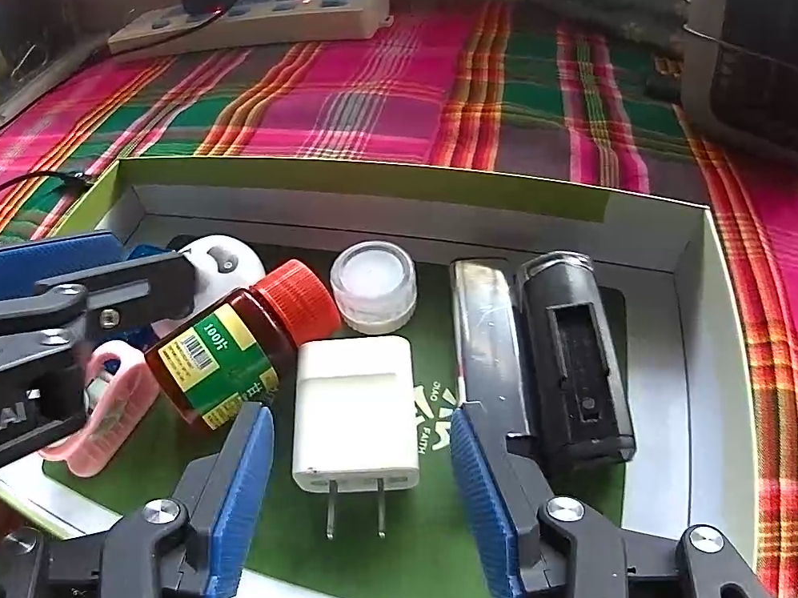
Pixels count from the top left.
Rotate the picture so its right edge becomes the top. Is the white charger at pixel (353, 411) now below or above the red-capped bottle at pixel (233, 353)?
above
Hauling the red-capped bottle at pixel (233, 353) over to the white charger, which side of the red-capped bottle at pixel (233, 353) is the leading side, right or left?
right
